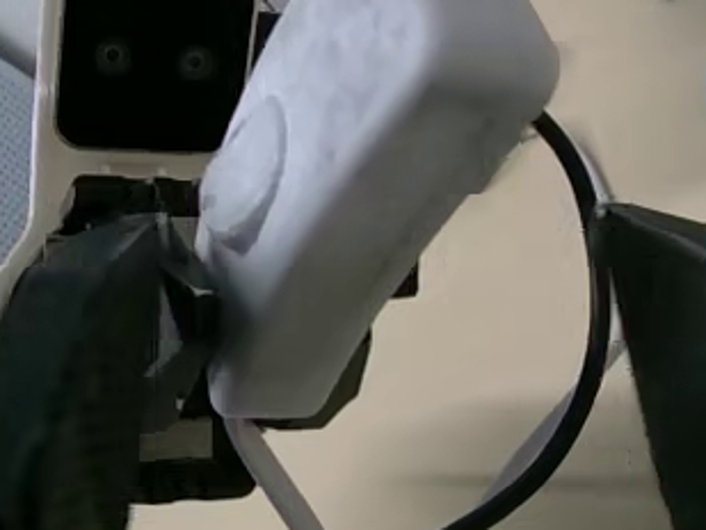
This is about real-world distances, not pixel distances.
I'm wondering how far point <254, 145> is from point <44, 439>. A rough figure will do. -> About 39 mm.
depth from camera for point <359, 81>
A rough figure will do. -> About 78 mm.
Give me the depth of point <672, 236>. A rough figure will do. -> About 89 mm.
